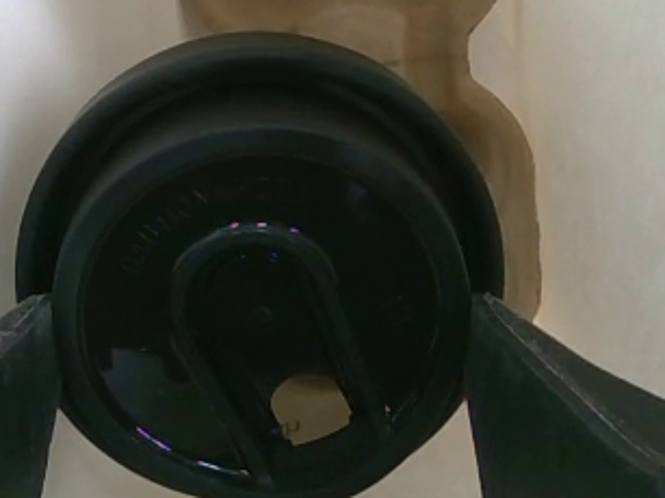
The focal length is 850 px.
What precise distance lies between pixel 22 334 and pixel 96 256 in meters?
0.02

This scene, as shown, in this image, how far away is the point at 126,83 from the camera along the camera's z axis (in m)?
0.14

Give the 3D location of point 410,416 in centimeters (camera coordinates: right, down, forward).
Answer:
(1.3, 2.9, 14.9)

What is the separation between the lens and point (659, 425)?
93mm

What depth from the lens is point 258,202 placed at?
13.6 cm

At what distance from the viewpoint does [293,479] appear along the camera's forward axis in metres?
0.15

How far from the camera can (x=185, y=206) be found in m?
0.14

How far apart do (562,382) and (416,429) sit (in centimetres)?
4.8

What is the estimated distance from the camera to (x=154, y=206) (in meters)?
0.14

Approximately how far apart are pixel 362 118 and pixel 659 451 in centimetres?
7.4

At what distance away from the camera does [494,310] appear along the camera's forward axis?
0.449 feet

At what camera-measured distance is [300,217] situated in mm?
138

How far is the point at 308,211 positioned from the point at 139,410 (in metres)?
0.05

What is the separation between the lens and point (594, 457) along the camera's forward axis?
0.09 meters

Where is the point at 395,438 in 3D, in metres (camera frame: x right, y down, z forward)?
(0.011, 0.032, 0.149)

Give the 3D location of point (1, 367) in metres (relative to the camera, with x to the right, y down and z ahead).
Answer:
(-0.044, 0.016, 0.110)

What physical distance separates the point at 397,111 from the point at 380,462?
6.0 centimetres

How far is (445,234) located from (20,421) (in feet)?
0.23

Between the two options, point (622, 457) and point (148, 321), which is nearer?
point (622, 457)
